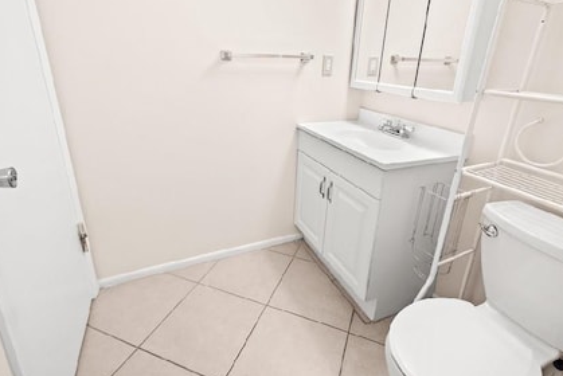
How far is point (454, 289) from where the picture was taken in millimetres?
1534

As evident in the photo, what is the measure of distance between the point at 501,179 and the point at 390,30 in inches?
38.3

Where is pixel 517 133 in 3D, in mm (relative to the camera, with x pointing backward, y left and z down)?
(-1134, -893, -212)

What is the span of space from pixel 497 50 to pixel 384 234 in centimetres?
86

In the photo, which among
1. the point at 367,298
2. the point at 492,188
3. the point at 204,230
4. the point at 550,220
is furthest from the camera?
the point at 204,230

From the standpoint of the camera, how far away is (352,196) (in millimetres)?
1409

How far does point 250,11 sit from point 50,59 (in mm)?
900

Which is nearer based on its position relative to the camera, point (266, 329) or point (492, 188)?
point (492, 188)

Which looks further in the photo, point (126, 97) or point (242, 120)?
point (242, 120)

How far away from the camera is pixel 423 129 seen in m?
1.49

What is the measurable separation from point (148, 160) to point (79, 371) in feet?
3.03

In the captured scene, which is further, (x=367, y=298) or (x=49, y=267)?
(x=367, y=298)

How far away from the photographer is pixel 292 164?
6.25ft

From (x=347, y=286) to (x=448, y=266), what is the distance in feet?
1.65

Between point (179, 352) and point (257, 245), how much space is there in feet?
2.59

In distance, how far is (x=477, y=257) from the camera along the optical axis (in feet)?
4.51

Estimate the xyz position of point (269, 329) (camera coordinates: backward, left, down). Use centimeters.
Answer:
(-149, 6, 65)

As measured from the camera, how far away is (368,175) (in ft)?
4.18

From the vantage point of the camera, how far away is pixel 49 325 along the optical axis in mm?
1035

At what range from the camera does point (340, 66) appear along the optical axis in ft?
5.79

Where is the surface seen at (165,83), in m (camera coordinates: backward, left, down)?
(-1.43, 0.55, -0.51)

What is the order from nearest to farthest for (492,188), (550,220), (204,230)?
(550,220)
(492,188)
(204,230)

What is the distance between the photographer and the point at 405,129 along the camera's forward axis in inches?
61.4
